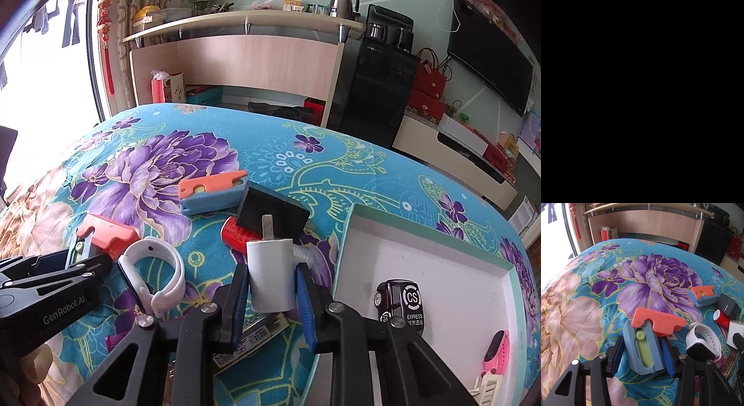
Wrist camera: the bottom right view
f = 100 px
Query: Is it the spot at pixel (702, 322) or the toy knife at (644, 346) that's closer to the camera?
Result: Looks like the toy knife at (644, 346).
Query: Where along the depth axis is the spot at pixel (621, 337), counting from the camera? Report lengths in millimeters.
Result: Approximately 106 millimeters.
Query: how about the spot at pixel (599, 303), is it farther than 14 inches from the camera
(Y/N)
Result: N
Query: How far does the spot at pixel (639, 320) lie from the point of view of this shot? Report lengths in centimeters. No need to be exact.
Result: I'd estimate 11 centimeters.
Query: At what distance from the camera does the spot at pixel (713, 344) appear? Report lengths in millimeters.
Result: It's roughly 102 millimeters from the lens.
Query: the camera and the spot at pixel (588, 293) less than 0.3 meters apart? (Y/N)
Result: Y
